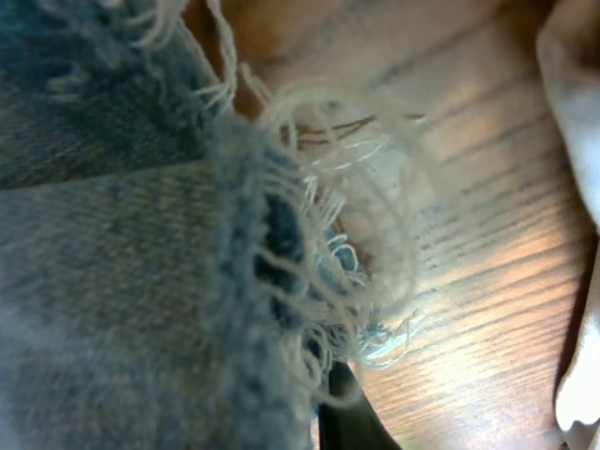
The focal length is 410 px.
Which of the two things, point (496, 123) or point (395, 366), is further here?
point (395, 366)

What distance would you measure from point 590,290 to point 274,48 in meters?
0.102

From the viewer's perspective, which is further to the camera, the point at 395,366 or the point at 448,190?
the point at 395,366

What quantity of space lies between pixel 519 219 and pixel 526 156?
0.055ft

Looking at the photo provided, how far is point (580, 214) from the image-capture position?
0.083m

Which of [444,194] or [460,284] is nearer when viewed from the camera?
[444,194]

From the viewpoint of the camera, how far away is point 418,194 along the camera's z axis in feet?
0.238

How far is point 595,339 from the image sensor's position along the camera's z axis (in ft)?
0.365

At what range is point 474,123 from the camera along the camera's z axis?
0.209 ft

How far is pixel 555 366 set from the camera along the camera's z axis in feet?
0.464

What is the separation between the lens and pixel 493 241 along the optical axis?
0.281ft

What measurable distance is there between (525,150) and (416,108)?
0.079 feet

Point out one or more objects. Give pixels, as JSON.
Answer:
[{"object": "frayed hem", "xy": [279, 250]}]

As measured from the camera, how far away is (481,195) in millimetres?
75

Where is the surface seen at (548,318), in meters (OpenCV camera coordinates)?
(0.072, 0.027, 0.114)

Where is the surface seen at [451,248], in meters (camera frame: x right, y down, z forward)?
(0.032, 0.005, 0.085)

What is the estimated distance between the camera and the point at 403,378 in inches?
5.01
